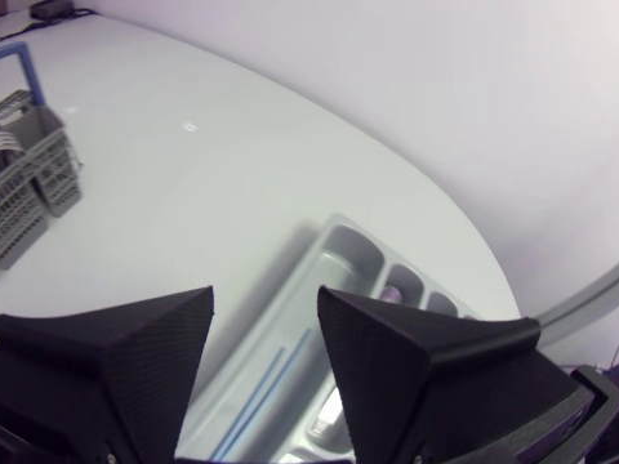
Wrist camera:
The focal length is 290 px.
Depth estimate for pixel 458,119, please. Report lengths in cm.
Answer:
50.1
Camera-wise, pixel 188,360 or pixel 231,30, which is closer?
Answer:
pixel 188,360
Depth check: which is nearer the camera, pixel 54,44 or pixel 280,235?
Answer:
pixel 280,235
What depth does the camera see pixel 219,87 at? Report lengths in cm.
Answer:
51.7
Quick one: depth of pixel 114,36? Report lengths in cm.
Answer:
52.8
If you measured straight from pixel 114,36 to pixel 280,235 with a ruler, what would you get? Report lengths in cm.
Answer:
73.3
